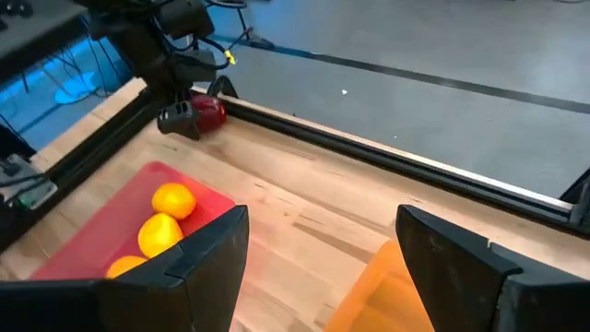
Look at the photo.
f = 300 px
How far forward must the end effector still travel before its fingertips come level with the yellow lemon near (x=160, y=231)? Reply in plain English.
Answer:
Looks like 24.5 cm.
Determine the lateral and vertical displacement of the end effector required to align it with the yellow lemon near (x=160, y=231) in the gripper frame. Reply in plain English.
Answer:
19.8 cm to the left and 16.4 cm down to line up with the yellow lemon near (x=160, y=231).
Should you shift left or right to be lined up with the shallow orange plastic bin near (x=382, y=307)? Reply in plain English.
Answer:
From what I can see, right.
Would you say the end effector should go up or down, in its camera view, to point directly at the shallow orange plastic bin near (x=382, y=307)? Reply in plain English.
Answer:
Move down in the image.
Need depth of the shallow orange plastic bin near (x=382, y=307) from the camera. Reply in plain English.
Answer:
About 33.4 cm from the camera.
